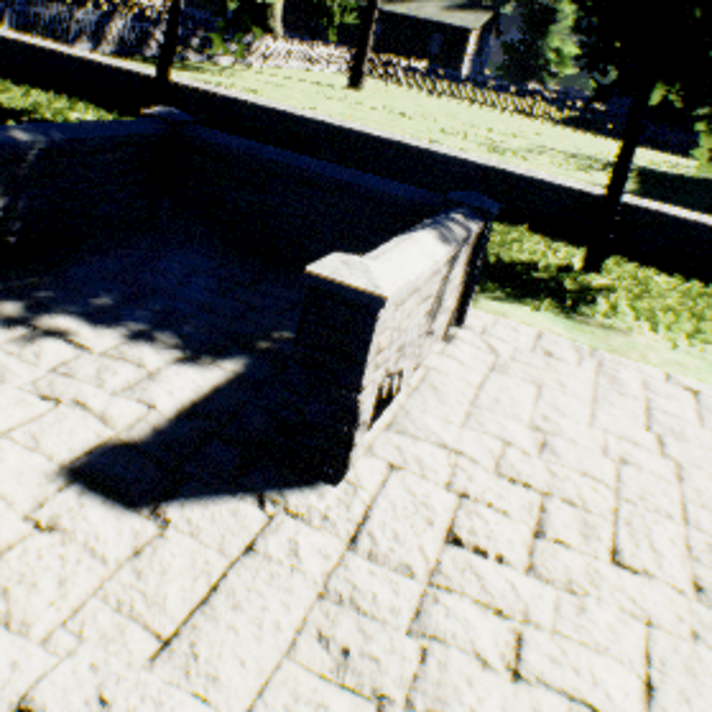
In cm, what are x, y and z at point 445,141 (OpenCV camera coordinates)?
(235, -569, 2093)

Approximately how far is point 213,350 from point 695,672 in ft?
10.5

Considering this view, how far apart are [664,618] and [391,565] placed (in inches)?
50.2

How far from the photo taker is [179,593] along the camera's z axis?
3.45 m

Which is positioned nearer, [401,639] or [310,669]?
[310,669]

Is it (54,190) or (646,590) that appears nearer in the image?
(646,590)

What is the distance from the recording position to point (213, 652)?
10.6 feet

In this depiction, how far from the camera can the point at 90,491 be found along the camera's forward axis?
12.7 ft

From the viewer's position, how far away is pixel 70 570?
3404 millimetres

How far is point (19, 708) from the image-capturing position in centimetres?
282

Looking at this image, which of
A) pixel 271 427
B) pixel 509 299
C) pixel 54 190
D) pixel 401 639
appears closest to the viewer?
pixel 401 639

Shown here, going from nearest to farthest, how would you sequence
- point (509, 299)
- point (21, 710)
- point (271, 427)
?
point (21, 710), point (271, 427), point (509, 299)

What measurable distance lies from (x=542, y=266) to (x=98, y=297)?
5.73 meters

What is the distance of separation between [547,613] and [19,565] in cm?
223

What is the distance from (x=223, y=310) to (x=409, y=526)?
2.64 metres

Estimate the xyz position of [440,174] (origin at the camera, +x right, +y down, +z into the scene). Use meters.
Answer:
(1.29, -2.83, 12.37)

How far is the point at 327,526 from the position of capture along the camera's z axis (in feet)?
13.4

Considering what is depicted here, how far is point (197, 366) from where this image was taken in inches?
208

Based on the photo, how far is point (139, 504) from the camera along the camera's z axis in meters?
3.89

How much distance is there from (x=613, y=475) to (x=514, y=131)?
2618 centimetres

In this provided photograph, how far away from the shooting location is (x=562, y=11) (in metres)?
65.1

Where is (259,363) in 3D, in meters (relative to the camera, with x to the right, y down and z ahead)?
(-0.65, 0.01, 5.55)

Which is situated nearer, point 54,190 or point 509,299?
point 54,190
